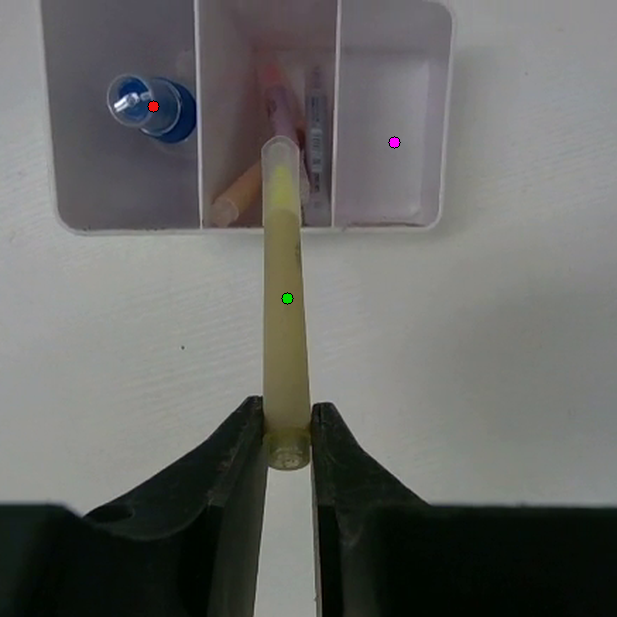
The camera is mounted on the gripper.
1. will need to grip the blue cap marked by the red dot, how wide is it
approx. 20 millimetres
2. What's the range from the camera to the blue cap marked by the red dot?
approx. 187 millimetres
